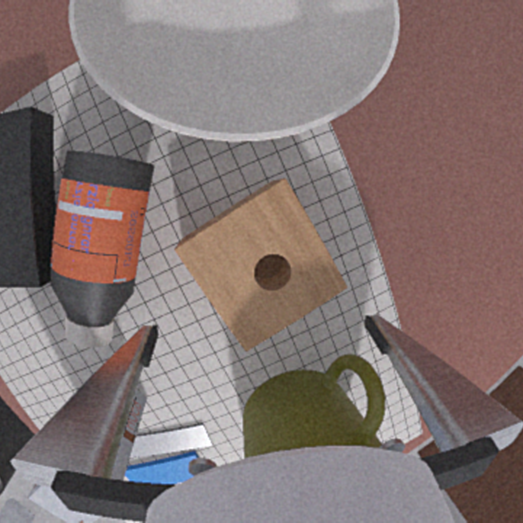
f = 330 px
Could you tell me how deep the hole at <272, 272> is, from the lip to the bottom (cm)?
2.6
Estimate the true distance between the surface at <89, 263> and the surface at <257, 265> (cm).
9.5
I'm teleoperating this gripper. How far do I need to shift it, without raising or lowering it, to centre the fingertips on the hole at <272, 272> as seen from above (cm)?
1.5
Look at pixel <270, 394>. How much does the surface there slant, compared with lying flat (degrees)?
86
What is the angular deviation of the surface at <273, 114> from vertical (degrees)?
44
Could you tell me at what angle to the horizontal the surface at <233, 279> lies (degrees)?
0
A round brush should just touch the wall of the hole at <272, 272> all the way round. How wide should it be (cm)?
2.0
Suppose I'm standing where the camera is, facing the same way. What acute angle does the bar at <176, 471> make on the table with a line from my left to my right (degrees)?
20
